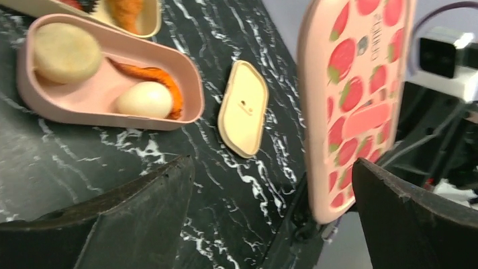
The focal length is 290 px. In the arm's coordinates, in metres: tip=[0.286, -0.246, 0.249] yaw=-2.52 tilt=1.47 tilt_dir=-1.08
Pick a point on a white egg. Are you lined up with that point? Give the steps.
White egg: pixel (146, 101)
Spot straight below the gripper: (77, 220)
Gap right in the picture ≈ 0.013 m
Gap up in the picture ≈ 0.125 m
Picture right, in the arm's axes = (cos(yaw), sin(yaw)) = (cos(-2.52), sin(-2.52)) = (-0.813, -0.582)
Picture up, in the arm's axes = (-sin(yaw), cos(yaw)) = (0.582, -0.813)
Move = gap right * picture right + gap up * picture up = 0.013 * (-0.813, -0.582) + 0.125 * (0.582, -0.813) = (0.062, -0.109) m
Goal = tip + move = (0.286, -0.246) + (0.062, -0.109) = (0.348, -0.355) m
Length of the move = sqrt(0.062^2 + (-0.109)^2) = 0.125 m
Lined up (within 0.02 m)? 0.125 >= 0.02, so no
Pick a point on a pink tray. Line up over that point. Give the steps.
Pink tray: pixel (98, 94)
Spot straight below the gripper: (77, 220)
Gap right in the picture ≈ -0.023 m (measured in the arm's xy plane; from this camera angle, the point appears right of the landing spot)
Gap up in the picture ≈ 0.131 m
Picture right, in the arm's axes = (cos(yaw), sin(yaw)) = (cos(-2.52), sin(-2.52)) = (-0.813, -0.582)
Picture up, in the arm's axes = (-sin(yaw), cos(yaw)) = (0.582, -0.813)
Move = gap right * picture right + gap up * picture up = -0.023 * (-0.813, -0.582) + 0.131 * (0.582, -0.813) = (0.095, -0.093) m
Goal = tip + move = (0.286, -0.246) + (0.095, -0.093) = (0.381, -0.339) m
Length of the move = sqrt(0.095^2 + (-0.093)^2) = 0.133 m
Lined up before moving (within 0.02 m)? 0.133 >= 0.02, so no
